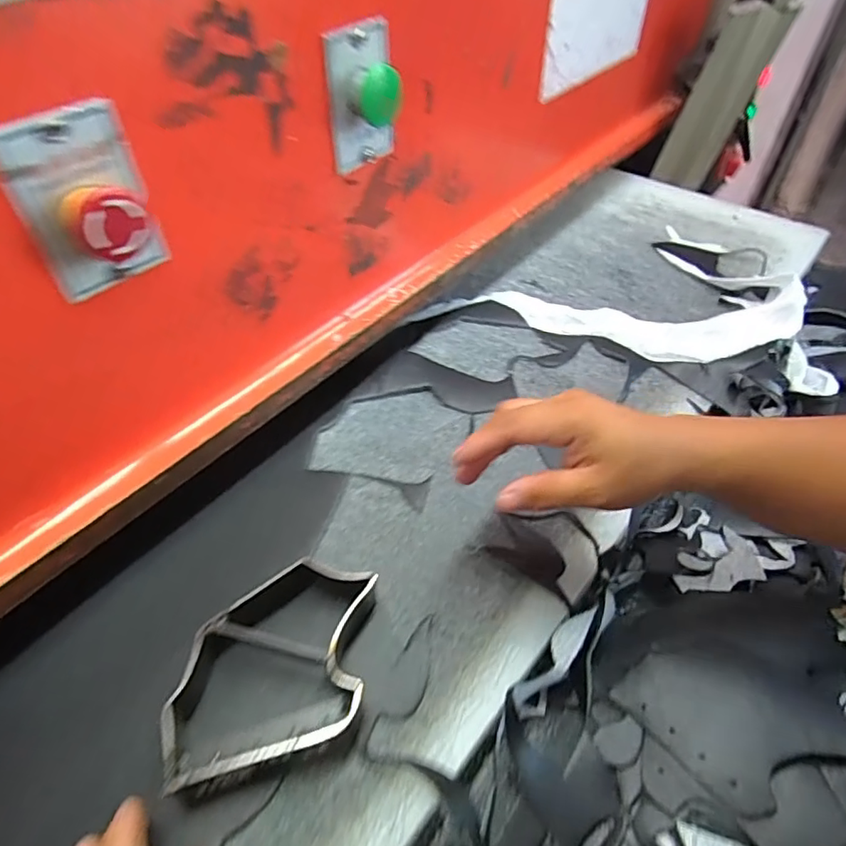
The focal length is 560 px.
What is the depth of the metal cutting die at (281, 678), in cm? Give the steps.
Edge pixels: (375, 574), (165, 796)
Actual size ≈ 18.8 cm
Size in pixels = √((375 − 165)² + (796 − 574)²) = 306 px
Depth = focal length × actual size / size in pixels = 560 × 18.8 / 306 = 34.4 cm
